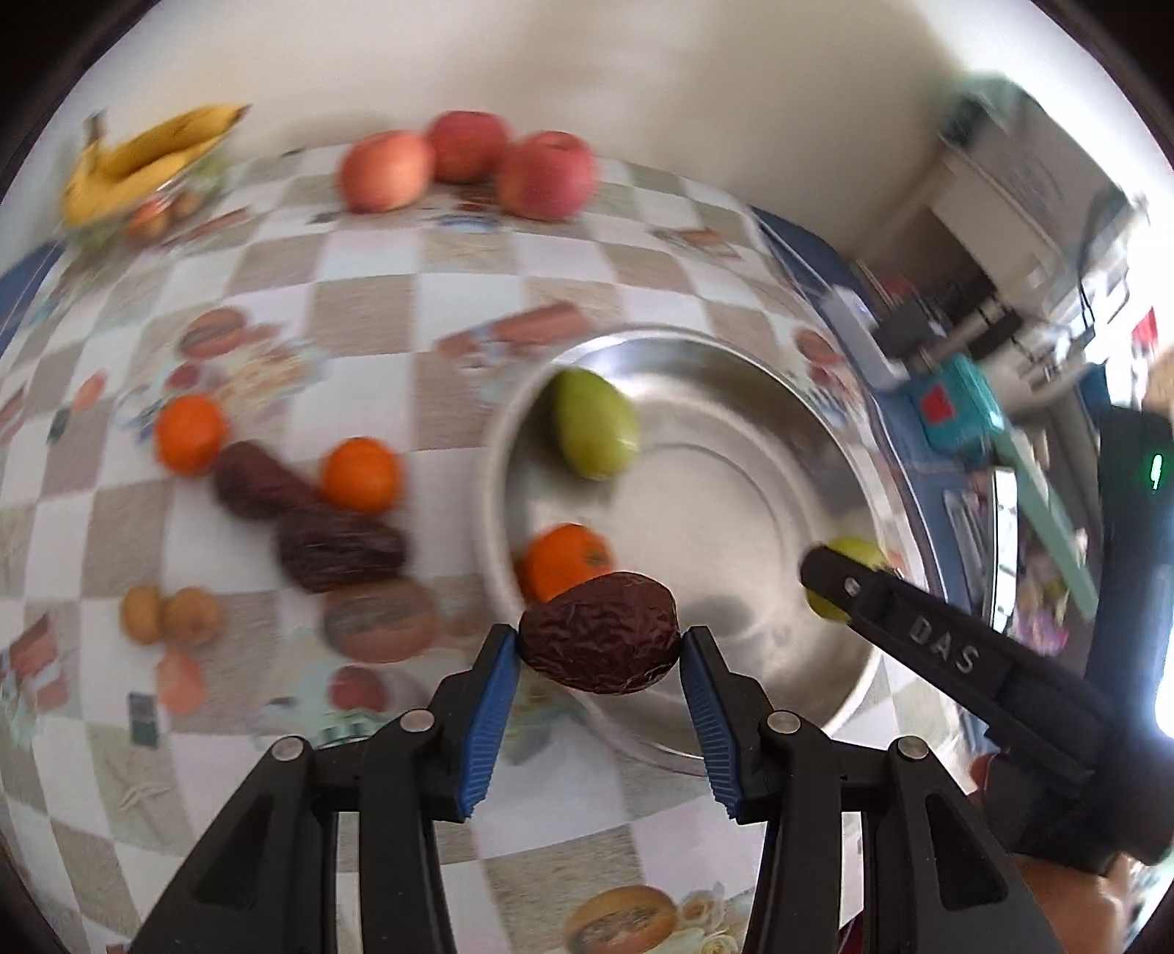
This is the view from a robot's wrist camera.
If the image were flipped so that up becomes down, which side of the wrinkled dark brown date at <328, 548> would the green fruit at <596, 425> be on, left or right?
Right
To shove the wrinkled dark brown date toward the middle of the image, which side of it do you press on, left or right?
Left
